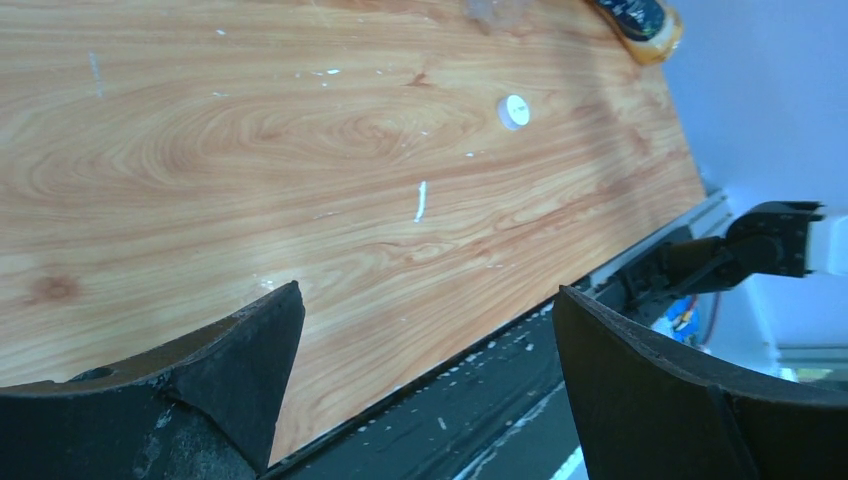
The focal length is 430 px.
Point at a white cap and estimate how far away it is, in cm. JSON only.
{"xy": [513, 109], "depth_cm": 38.7}
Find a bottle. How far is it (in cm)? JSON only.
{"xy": [646, 22], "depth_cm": 54.9}
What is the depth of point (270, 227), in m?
0.24
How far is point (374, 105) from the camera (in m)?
0.31
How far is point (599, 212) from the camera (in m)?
0.46
